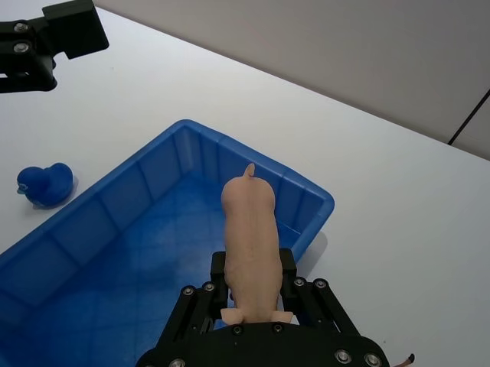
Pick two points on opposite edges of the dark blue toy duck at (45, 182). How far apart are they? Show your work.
Physical span ≈ 4.5 cm
Edge pixels: (43, 168), (49, 208)
Span in the image = √((49 - 43)² + (208 - 168)²) = 40 px
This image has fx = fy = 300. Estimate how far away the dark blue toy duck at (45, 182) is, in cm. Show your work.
Depth = focal length · physical span / span in the image = 300 · 4.5 / 40 = 33.8 cm
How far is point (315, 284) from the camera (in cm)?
14.6
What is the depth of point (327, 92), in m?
0.483
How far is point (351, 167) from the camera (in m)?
0.382
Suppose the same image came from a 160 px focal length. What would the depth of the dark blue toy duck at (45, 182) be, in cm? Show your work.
Depth = focal length · physical span / span in the image = 160 · 4.5 / 40 = 18.0 cm
